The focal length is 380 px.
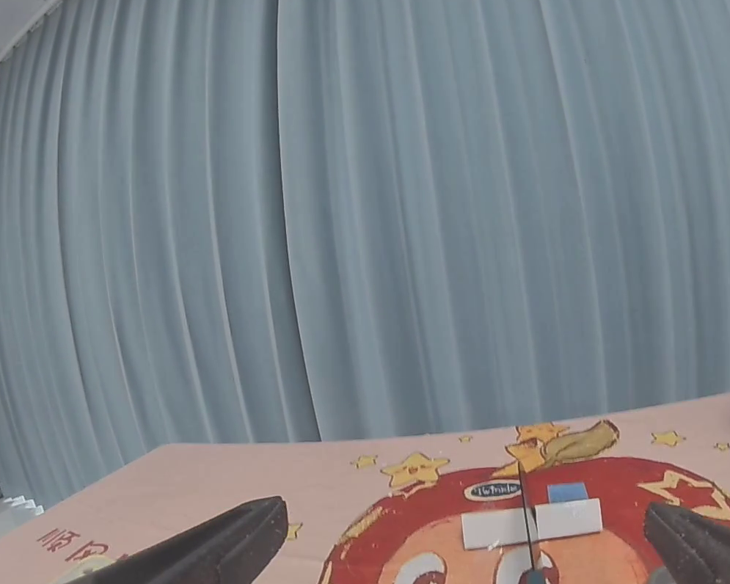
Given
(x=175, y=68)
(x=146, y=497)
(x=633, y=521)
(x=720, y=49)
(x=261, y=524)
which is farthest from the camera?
(x=175, y=68)

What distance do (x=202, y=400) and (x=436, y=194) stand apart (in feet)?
3.420

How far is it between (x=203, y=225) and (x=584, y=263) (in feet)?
3.815

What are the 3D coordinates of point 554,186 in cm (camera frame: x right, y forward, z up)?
(47.7, 89.1, 28.4)

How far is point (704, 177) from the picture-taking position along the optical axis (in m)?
0.754

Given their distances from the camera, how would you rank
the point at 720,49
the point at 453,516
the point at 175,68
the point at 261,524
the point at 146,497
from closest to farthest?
the point at 261,524 → the point at 453,516 → the point at 146,497 → the point at 720,49 → the point at 175,68

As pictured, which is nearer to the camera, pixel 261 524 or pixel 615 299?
pixel 261 524

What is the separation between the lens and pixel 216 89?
122.3cm

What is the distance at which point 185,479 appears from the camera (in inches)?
20.59

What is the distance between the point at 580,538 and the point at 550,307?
760 millimetres

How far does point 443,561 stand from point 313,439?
943mm

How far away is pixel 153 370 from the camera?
1386mm

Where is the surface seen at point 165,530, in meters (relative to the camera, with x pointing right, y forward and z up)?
(-0.244, 0.383, -0.262)

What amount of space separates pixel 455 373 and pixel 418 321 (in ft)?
0.584

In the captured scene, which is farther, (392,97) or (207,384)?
(207,384)

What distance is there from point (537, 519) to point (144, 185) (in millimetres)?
1579

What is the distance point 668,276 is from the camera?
784 mm

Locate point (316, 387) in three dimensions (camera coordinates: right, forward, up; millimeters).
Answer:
(-144, 1096, -269)

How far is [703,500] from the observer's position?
8.31 inches

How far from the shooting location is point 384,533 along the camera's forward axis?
1.047ft

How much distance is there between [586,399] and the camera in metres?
0.881

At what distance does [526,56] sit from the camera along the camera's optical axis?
35.46 inches

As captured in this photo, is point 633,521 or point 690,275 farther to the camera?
point 690,275
